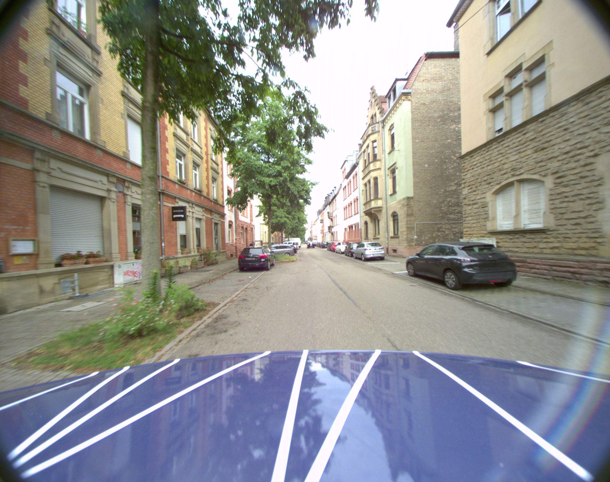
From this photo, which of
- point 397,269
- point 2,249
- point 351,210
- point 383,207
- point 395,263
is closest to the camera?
point 2,249

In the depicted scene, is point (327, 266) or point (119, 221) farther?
point (327, 266)

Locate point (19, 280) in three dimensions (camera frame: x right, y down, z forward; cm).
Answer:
(-707, 92, 528)

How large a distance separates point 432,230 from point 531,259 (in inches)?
348

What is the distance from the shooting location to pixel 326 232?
66.0 m

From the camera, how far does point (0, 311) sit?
16.5 ft

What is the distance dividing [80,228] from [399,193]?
59.5 ft

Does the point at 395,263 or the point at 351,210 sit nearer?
the point at 395,263

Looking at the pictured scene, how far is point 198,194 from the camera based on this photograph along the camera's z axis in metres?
14.5

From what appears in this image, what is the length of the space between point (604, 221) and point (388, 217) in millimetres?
13719

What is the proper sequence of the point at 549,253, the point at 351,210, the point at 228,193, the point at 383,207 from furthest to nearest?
the point at 351,210 → the point at 228,193 → the point at 383,207 → the point at 549,253

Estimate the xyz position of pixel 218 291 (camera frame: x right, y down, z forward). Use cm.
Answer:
(-328, 179, 801)

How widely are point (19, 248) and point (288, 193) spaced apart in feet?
54.0

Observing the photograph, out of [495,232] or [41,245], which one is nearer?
[41,245]

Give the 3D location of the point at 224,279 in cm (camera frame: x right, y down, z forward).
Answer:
(-406, 180, 1067)

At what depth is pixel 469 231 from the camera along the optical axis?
32.8 ft

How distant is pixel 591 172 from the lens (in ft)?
18.8

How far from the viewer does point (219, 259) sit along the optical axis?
60.3 feet

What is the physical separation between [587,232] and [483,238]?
3.42 meters

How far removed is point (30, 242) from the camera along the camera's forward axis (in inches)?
221

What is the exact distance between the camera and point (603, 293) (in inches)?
218

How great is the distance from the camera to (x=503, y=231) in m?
8.52

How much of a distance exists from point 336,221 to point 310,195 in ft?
99.7
